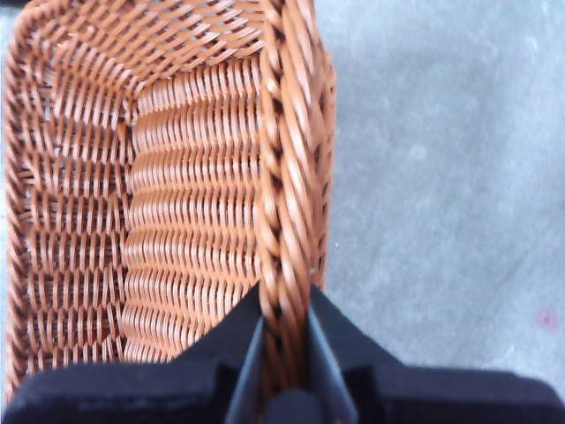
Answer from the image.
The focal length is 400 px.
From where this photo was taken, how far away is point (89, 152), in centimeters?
22.4 cm
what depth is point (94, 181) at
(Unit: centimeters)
22.4 cm
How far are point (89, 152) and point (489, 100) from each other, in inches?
9.8 in
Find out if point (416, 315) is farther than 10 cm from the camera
yep
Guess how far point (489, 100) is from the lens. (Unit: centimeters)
26.2 cm
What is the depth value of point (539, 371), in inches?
8.8 in
